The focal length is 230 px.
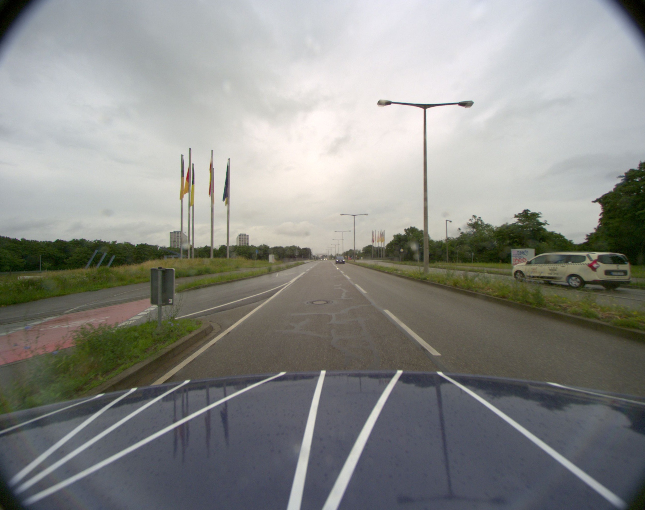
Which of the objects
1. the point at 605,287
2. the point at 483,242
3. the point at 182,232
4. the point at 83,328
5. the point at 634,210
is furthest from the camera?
the point at 483,242

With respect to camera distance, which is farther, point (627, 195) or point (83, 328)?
point (627, 195)

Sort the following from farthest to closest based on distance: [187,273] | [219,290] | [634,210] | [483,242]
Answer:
1. [483,242]
2. [634,210]
3. [187,273]
4. [219,290]

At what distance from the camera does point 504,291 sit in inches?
278

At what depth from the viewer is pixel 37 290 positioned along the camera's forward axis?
1122 centimetres

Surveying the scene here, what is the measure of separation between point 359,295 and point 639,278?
32.8 ft

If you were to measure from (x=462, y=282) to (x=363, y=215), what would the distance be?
37644mm

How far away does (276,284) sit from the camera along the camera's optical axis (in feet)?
48.6

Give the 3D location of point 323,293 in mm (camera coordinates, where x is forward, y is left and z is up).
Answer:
(10339, 16, -1637)

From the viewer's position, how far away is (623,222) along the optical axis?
2792cm

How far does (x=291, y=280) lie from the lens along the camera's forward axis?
1668 centimetres

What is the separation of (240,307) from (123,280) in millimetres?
13716

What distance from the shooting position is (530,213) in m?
38.5

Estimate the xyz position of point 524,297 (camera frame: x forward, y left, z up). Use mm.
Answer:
(5943, -5267, -1039)

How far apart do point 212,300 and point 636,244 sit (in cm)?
7921

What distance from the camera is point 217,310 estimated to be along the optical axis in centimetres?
758

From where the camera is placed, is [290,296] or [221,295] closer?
[290,296]

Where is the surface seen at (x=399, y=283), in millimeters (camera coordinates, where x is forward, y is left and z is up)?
(13362, -4459, -1526)

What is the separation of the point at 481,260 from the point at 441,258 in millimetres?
7818

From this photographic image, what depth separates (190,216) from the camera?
1502 inches

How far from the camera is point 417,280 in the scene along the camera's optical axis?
12690 mm

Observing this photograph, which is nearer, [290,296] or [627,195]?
[290,296]

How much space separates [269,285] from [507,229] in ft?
160
